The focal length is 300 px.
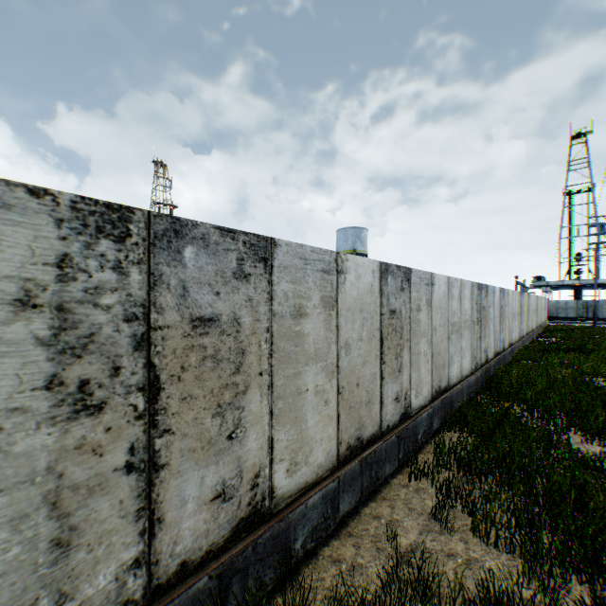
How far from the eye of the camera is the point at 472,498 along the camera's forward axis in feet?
14.8

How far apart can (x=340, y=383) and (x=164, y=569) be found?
2.59 meters

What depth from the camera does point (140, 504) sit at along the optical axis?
7.31ft

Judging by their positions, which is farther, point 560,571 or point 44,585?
point 560,571

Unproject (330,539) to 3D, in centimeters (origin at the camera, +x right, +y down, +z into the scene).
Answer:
(37, 311, 399)

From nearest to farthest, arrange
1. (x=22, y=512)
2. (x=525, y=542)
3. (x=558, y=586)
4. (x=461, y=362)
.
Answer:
1. (x=22, y=512)
2. (x=558, y=586)
3. (x=525, y=542)
4. (x=461, y=362)

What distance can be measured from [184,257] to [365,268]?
290cm

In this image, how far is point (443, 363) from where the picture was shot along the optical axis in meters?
7.50

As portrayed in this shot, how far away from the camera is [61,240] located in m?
1.88

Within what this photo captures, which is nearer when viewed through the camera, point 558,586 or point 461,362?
point 558,586

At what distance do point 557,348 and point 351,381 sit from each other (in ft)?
62.3

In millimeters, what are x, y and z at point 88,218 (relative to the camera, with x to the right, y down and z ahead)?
(-1407, -556, 1988)

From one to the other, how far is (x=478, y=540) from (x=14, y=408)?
17.0 feet

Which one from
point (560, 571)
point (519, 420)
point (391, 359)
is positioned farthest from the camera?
point (519, 420)

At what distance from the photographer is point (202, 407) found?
2600mm

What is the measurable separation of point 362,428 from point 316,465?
110 centimetres

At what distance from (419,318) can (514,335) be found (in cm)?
1413

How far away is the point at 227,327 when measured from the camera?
2793 mm

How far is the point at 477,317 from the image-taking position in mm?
10227

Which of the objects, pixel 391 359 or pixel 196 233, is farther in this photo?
pixel 391 359

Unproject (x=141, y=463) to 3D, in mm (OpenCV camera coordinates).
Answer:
(-1189, 1182, 2232)

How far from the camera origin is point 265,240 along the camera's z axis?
3.14 metres

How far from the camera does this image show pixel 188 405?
8.23 feet
